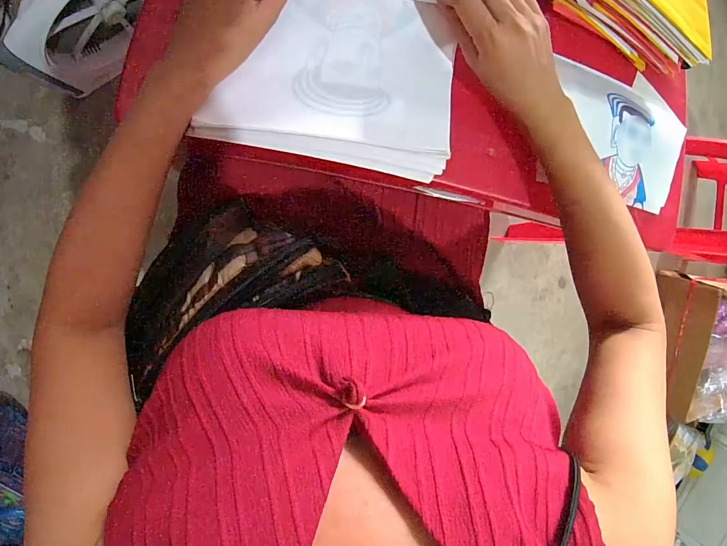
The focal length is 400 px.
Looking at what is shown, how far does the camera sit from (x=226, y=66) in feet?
0.813

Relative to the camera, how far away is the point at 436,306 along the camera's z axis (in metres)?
0.414

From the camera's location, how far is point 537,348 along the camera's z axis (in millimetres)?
979

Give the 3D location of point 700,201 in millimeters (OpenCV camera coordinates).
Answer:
(1145, -264, 995)

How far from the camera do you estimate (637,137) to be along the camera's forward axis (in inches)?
13.04

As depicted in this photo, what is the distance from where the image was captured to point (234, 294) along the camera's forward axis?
0.927ft

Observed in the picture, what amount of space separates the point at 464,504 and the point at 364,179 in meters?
0.300

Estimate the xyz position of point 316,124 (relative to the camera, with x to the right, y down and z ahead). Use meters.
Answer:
(-0.035, -0.111, 0.284)

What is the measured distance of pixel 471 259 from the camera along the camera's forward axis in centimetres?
42.1

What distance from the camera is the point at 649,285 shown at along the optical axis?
0.928ft

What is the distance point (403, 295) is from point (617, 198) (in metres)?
0.225

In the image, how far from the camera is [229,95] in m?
0.271

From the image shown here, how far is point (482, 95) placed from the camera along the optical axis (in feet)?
1.062

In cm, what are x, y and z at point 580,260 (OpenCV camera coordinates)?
(19.2, -1.3, 32.0)

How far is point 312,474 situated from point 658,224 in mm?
481

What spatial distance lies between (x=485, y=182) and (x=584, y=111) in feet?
0.439

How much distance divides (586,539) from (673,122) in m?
0.488
